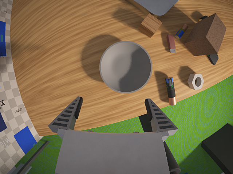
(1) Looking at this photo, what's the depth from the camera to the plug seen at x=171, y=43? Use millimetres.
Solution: 206 mm
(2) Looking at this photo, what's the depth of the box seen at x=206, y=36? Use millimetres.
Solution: 129 mm
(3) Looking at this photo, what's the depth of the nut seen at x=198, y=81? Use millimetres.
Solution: 219 mm
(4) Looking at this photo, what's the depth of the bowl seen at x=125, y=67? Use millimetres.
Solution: 224 mm
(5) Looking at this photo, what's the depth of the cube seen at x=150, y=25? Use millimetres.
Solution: 179 mm
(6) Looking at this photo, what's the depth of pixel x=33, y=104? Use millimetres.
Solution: 255 mm
